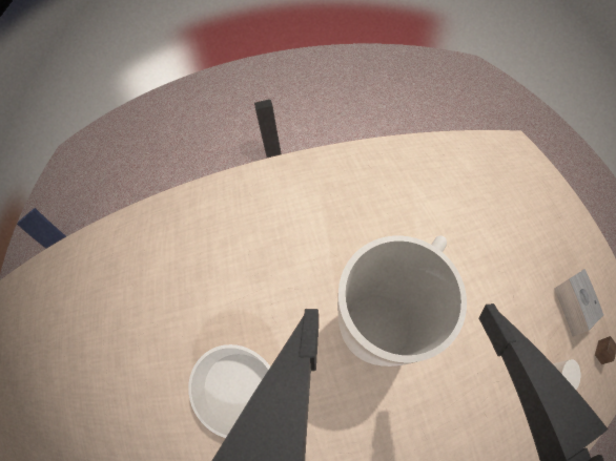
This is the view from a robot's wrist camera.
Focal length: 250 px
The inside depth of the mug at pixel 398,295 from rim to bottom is 8.4 cm.
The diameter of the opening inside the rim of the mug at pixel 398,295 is 6.7 cm.
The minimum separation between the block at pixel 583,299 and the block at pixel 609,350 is 3.3 cm.
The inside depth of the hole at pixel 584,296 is 0.6 cm.
